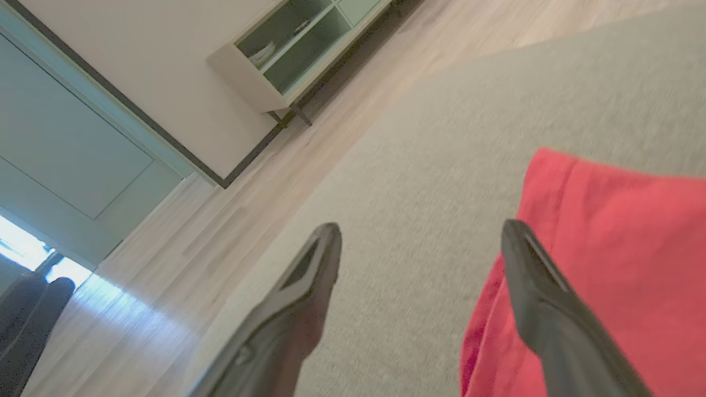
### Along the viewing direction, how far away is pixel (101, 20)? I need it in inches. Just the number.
77

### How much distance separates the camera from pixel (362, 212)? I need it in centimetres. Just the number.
36

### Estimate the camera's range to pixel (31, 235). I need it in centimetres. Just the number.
249

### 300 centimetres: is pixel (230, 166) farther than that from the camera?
No.

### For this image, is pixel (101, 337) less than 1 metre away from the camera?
No.

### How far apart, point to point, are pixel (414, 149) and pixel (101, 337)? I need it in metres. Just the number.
2.17

